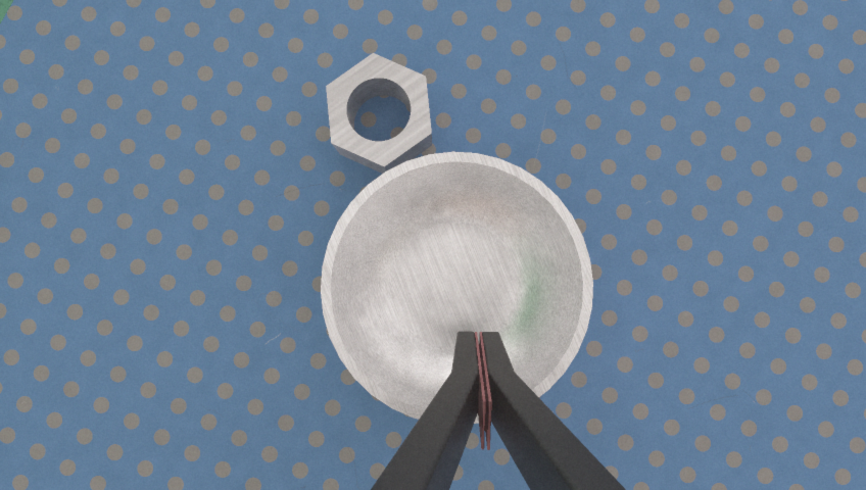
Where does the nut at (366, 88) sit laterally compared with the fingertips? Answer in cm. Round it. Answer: 4 to the left
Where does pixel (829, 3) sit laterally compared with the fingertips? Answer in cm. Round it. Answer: 13 to the right
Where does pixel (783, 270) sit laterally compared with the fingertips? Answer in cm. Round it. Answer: 11 to the right
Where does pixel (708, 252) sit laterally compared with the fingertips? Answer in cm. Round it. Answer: 8 to the right
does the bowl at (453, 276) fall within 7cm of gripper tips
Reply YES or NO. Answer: YES.
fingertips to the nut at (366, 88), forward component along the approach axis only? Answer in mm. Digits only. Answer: 34
